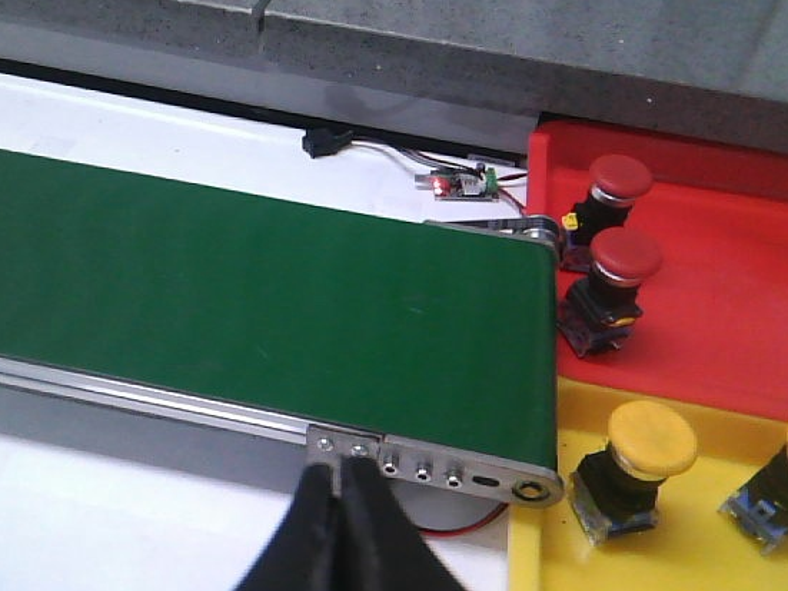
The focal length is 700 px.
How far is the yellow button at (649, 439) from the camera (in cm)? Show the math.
Physical span ≈ 3.6 cm
Opposite edges: (609, 439), (695, 439)
Span in the image = 695 - 609 = 86 px
Distance = focal length · physical span / span in the image = 700 · 3.6 / 86 = 29.3 cm
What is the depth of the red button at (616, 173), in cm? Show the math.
Physical span ≈ 3.6 cm
Opposite edges: (594, 162), (649, 190)
Span in the image = √((649 - 594)² + (190 - 162)²) = 62 px
Distance = focal length · physical span / span in the image = 700 · 3.6 / 62 = 40.6 cm
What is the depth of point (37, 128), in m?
0.576
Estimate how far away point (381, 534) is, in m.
0.089
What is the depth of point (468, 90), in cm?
52.5
